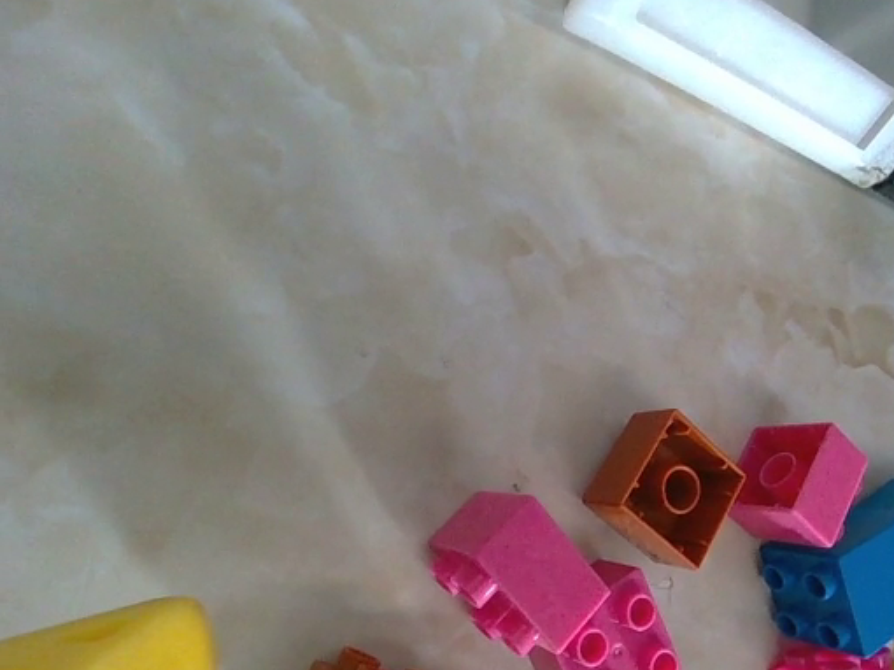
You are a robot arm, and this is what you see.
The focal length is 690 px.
Prompt: If I stand where the camera is, which way do I move my hand to go from the magenta brick at <801, 469> to the orange lego at <666, 486>, right or left?
(a) left
(b) right
Response: a

Prompt: If the magenta brick at <801, 469> is nudged a bit to the left in the camera view, does the horizontal gap between it and the pink brick at <507, 556> shrink?
(a) no
(b) yes
Response: b

Prompt: Once the image is turned upside down by a half-turn rotation, is the orange lego at <666, 486> on the left or right of the pink brick at <507, 556>?
(a) right
(b) left
Response: b

